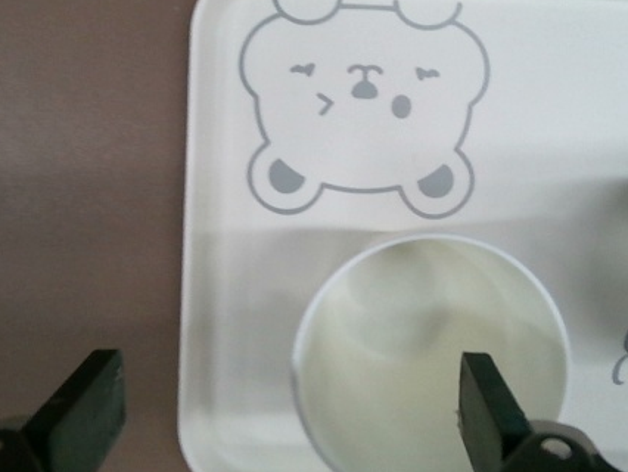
Ignoring sideways offset, the cream bear tray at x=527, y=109 is ahead of the fingertips along the tool axis by 3.2 in.
Before approaching the cream bear tray, the arm must first move 3.7 in right and 3.1 in up.
